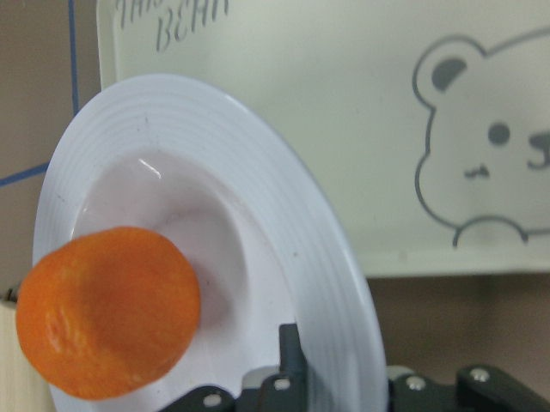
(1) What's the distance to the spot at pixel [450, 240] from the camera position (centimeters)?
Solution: 19.0 cm
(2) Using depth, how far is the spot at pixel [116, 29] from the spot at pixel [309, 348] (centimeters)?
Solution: 32.4 cm
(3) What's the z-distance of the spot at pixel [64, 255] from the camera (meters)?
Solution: 0.157 m
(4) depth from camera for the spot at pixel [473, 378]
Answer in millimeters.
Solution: 104 mm
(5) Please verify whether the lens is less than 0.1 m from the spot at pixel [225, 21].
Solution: no
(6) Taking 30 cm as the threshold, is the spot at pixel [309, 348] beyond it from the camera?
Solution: no
